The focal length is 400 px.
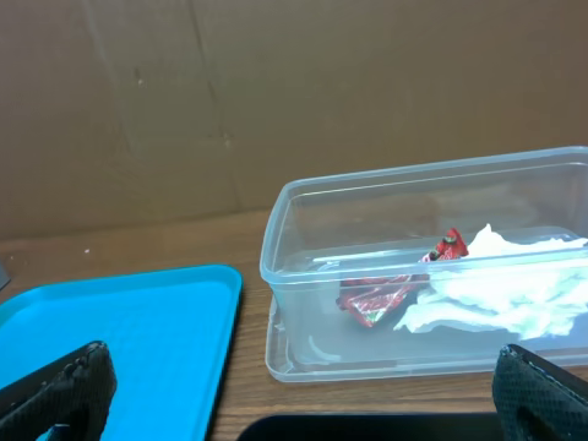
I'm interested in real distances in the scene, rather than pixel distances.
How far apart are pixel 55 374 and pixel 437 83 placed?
56.7cm

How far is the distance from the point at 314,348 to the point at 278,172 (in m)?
0.345

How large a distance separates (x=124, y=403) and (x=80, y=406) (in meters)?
0.292

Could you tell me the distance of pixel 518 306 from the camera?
304mm

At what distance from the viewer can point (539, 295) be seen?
30.3cm

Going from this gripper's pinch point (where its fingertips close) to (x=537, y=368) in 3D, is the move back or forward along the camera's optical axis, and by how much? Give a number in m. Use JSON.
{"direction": "back", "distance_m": 0.017}

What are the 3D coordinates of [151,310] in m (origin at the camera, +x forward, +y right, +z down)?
(0.445, -0.159, 0.100)

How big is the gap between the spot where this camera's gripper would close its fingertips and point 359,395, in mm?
235

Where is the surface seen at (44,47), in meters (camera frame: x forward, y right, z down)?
(0.559, -0.350, -0.243)

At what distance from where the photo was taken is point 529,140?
0.564 m

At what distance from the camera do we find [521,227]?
432mm

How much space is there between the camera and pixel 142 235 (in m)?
0.637

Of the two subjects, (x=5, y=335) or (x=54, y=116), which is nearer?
(x=5, y=335)

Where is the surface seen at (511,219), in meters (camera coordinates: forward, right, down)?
(0.430, 0.239, -0.001)

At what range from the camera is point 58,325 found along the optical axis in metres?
0.449

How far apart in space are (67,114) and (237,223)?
302 mm

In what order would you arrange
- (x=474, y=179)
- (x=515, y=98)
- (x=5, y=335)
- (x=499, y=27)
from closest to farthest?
(x=474, y=179)
(x=5, y=335)
(x=499, y=27)
(x=515, y=98)

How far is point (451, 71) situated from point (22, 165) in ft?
2.205

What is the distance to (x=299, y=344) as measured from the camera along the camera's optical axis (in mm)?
323

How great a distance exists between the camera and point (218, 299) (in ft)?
1.449

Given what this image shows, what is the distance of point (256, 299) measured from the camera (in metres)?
0.434

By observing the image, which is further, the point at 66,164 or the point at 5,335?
the point at 66,164

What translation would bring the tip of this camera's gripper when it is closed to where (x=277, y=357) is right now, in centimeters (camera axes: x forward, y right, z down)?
(25.4, -1.6, 8.5)

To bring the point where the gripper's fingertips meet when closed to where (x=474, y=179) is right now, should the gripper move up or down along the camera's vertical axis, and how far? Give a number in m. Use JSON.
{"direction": "up", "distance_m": 0.077}

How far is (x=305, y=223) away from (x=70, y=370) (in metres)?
0.378

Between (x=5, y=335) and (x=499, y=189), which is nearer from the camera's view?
(x=499, y=189)

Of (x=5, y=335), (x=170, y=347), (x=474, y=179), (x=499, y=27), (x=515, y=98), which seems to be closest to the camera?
(x=170, y=347)
